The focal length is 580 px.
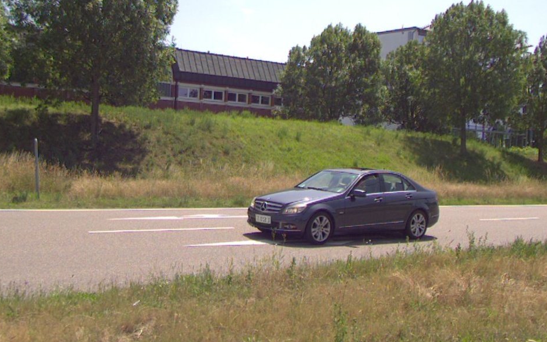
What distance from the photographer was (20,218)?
11339 mm

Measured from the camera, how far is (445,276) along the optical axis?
23.0 ft

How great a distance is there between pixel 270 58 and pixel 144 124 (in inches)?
1080

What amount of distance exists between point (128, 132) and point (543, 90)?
33.4m

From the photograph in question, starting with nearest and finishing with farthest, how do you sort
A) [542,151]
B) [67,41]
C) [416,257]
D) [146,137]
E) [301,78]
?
[416,257] < [67,41] < [146,137] < [301,78] < [542,151]

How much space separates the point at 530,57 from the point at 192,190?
3858 centimetres

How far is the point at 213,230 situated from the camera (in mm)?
11234

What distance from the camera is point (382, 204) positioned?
480 inches

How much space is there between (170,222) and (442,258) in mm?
6187

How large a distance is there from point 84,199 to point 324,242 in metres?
7.63

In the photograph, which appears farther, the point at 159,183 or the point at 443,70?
the point at 443,70

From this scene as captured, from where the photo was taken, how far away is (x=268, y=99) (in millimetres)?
54205

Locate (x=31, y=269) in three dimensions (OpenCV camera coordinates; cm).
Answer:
(-306, 121, 696)

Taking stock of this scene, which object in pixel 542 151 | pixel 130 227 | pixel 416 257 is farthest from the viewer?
pixel 542 151

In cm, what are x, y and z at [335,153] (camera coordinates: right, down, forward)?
(339, -95, 3360)

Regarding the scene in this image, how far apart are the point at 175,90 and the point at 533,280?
44160 mm

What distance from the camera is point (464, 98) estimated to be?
4082 cm

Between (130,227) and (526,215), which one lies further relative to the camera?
(526,215)

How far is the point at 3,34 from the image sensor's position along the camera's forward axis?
81.5 ft

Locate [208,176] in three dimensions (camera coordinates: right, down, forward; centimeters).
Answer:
(-224, 18, 1955)

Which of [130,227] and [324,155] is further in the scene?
[324,155]

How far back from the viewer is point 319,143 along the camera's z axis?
34.7 m

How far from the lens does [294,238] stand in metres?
11.0
